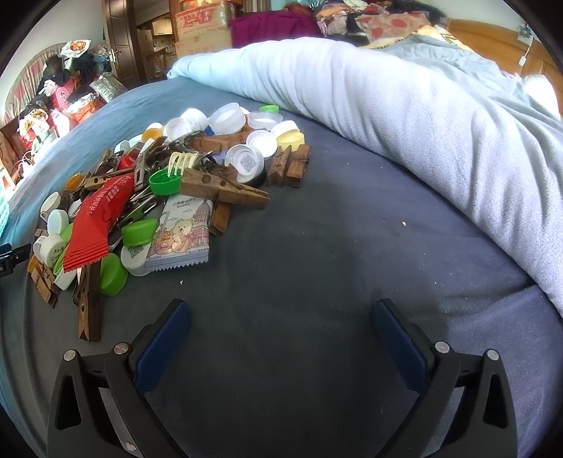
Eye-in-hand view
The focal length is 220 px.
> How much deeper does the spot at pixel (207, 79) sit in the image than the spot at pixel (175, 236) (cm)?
32.1 centimetres
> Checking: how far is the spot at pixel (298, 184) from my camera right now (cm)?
16.4 centimetres
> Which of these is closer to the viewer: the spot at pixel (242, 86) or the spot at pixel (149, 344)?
The spot at pixel (149, 344)
